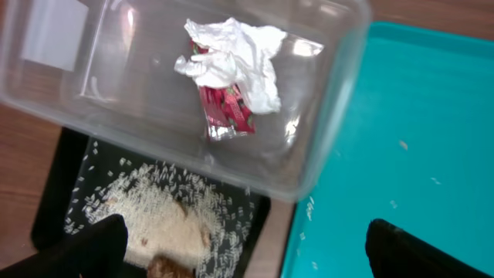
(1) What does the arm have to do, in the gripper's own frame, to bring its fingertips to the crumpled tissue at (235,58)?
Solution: Left: 0.5 in / up: 1.3 in / forward: 8.2 in
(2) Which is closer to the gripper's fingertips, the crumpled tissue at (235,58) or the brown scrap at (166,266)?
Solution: The crumpled tissue
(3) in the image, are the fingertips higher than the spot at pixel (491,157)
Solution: No
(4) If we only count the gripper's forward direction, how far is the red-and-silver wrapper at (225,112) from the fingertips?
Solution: 8.1 in
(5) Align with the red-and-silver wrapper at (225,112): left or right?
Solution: Left
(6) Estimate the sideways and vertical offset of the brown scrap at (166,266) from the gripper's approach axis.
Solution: Left: 4.3 in / down: 8.9 in
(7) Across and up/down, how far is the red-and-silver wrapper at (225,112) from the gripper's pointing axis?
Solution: Left: 1.0 in / down: 1.1 in
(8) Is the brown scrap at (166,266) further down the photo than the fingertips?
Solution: Yes
